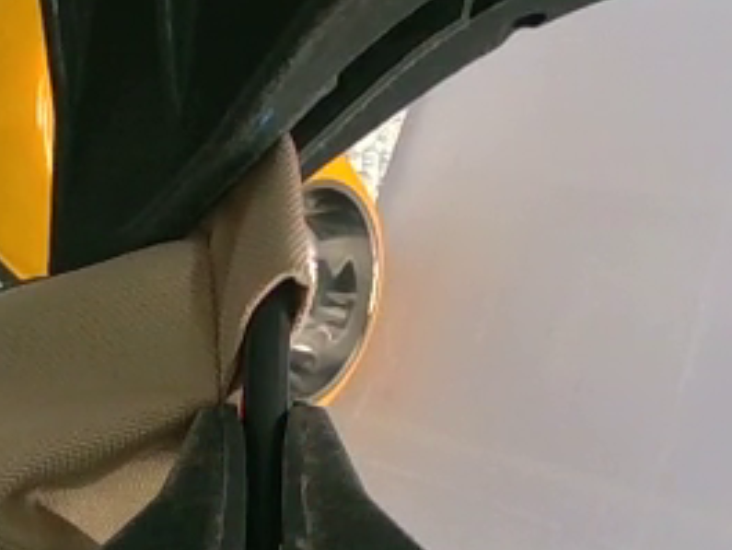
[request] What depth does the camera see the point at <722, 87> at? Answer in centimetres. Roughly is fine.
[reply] 69 centimetres.
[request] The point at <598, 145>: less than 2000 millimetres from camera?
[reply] Yes.
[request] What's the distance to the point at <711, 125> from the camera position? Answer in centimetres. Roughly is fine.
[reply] 69 centimetres.
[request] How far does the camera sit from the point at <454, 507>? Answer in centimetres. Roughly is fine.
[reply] 69 centimetres.
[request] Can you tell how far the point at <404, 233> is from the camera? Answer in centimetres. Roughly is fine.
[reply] 77 centimetres.
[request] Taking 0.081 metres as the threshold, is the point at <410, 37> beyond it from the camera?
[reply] Yes.
